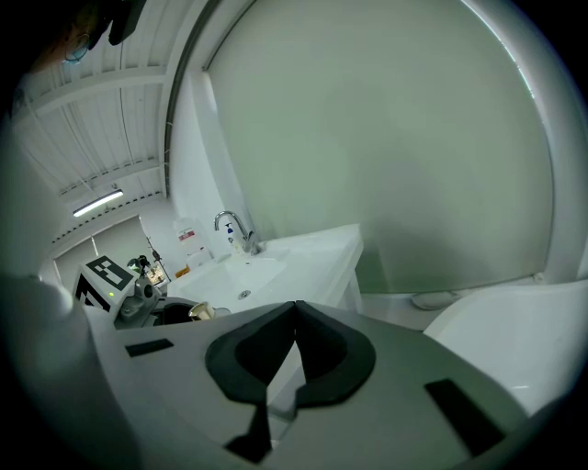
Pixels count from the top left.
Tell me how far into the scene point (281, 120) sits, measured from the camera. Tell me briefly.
Roughly 547mm from the viewpoint.

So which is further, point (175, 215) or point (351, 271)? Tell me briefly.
My answer is point (175, 215).

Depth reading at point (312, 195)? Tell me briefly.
Close to 604mm.

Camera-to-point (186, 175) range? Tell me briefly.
1239mm.

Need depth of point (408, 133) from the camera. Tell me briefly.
The camera is 304mm from point (408, 133).

